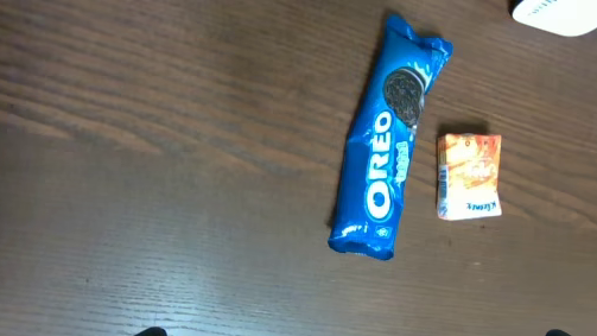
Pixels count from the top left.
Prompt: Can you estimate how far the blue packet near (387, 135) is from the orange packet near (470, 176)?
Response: 83 mm

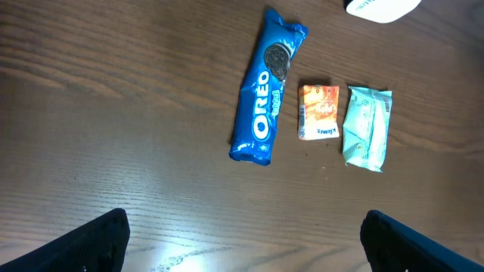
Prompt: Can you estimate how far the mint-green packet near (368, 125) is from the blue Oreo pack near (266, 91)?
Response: 168 mm

